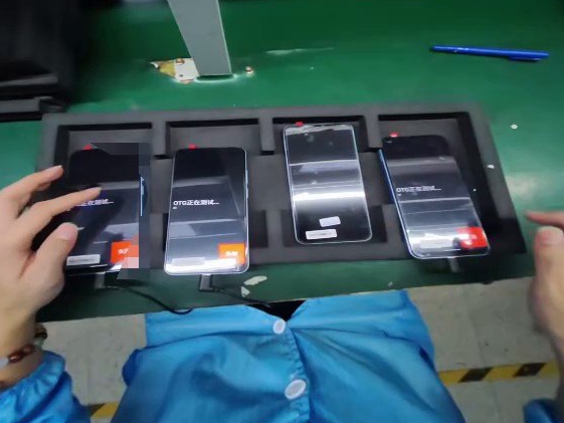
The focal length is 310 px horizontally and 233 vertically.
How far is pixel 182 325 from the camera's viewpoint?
19.24 inches

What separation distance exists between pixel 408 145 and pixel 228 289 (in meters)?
0.287

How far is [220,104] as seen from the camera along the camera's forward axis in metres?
0.356

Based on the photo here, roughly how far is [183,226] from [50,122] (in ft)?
0.688

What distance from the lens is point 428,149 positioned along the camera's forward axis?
35.5cm

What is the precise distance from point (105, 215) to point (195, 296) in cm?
15.1

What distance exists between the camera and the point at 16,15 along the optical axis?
0.241 m

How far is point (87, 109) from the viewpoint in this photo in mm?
342

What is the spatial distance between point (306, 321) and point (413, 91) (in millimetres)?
405

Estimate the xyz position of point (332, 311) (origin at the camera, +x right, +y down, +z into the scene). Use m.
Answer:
(0.066, 0.175, 0.465)

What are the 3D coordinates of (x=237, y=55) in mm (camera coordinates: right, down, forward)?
(-56, -262, 357)

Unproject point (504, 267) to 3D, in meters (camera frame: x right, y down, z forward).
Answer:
(0.224, 0.072, 0.351)

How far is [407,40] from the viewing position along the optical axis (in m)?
0.376

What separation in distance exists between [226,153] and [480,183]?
10.85 inches

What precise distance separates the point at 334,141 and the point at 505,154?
8.25 inches

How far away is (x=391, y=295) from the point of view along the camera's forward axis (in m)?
0.549

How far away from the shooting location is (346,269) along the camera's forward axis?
0.343 m

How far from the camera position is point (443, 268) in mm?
352
